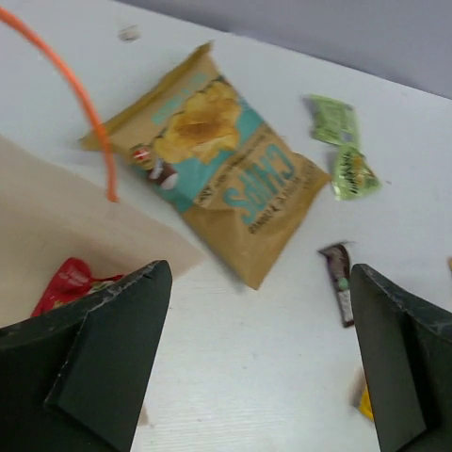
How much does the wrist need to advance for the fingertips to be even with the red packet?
Only counting the approach direction, the red packet is forward of the fingertip plane by 12.3 centimetres.
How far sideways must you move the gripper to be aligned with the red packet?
The side-to-side move that centers the gripper on the red packet is 20.9 centimetres left.
